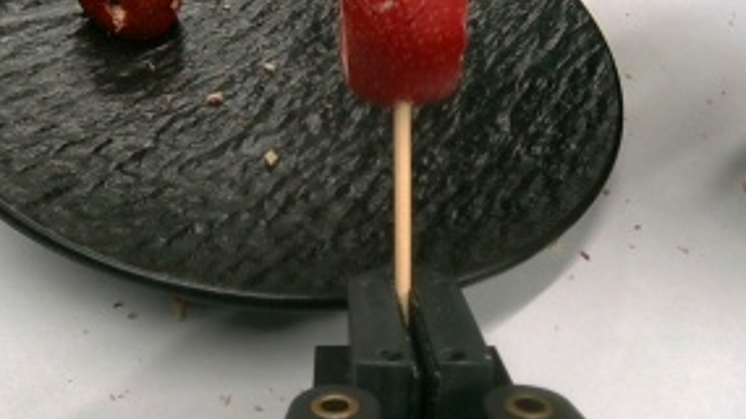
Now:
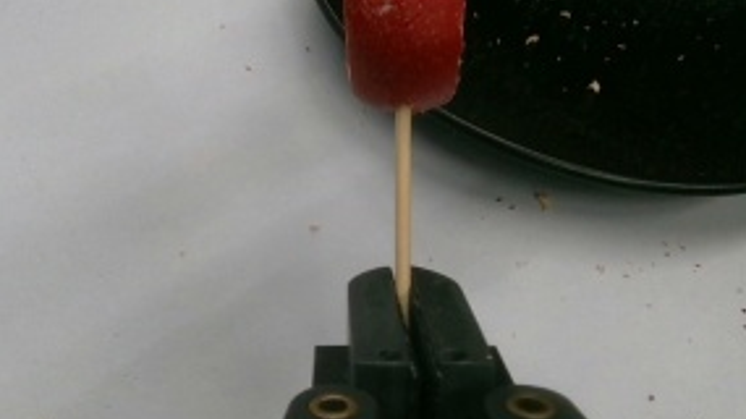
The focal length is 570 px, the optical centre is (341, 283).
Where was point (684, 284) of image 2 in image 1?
hidden
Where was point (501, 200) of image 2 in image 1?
[121, 305]
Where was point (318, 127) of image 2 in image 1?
out of view
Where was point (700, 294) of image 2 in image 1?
out of view
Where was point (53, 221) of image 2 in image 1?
out of view
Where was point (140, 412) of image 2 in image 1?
out of view
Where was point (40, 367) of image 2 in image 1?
out of view
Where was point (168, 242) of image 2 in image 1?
out of view
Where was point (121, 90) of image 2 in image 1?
out of view
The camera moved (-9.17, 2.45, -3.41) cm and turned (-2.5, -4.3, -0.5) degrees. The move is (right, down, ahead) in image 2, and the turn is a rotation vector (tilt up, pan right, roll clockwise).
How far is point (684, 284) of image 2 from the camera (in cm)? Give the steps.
Match in image 1: hidden, so can't triangulate
Depth by eye: about 16.5 cm
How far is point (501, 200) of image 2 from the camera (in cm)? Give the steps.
Match in image 1: (121, 305)
Lens distortion: small
Without the rotation = (121, 305) rotated by (2.5, 4.3, 0.5) degrees = (169, 278)
Parallax in x = 169 - 501 = -332 px
Pixels from centre = 169 - 341 = -172 px
Depth = (focal length * move right - pixels from centre * move ahead) / parallax = (570 * (-9.17) - (-172) * (-3.41)) / (-332) = (-5226.9 - 586.52) / (-332) = -5813.42 / (-332) = 17.5 cm
